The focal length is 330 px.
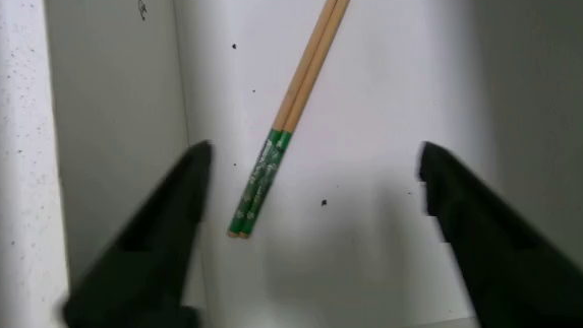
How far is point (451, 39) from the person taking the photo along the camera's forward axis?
0.623 feet

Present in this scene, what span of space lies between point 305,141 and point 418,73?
7.7 centimetres

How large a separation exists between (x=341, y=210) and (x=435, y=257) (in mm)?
61

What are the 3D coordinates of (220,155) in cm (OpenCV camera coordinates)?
(-4.3, -0.5, 19.9)

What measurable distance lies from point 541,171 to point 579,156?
0.023 meters

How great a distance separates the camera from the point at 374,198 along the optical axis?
0.193m

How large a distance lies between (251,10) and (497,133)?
16.1 centimetres

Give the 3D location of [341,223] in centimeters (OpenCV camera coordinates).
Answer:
(2.9, 3.5, 19.4)

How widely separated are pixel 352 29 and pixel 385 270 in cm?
14.2

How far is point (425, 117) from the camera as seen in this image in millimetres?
191

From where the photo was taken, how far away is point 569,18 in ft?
0.615

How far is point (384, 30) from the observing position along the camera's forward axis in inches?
7.56

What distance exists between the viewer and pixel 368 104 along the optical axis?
7.60 inches

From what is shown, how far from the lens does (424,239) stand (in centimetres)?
19.1

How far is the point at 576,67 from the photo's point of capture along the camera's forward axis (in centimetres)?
18.7

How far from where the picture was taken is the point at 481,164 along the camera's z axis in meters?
0.190

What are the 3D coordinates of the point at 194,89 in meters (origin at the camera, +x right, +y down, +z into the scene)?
(-0.058, -0.044, 0.198)

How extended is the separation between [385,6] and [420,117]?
6.8cm
